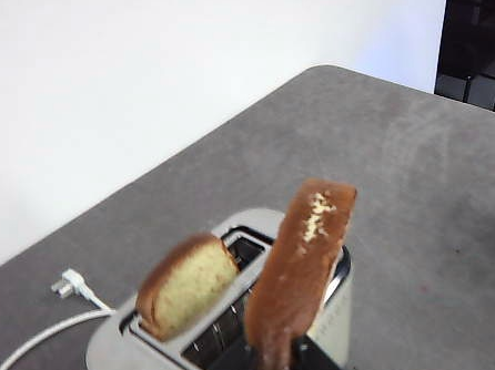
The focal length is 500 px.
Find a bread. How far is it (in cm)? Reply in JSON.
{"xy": [198, 269], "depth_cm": 45.4}
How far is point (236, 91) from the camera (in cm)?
101.9
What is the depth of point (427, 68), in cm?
167.4
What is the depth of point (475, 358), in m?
0.599
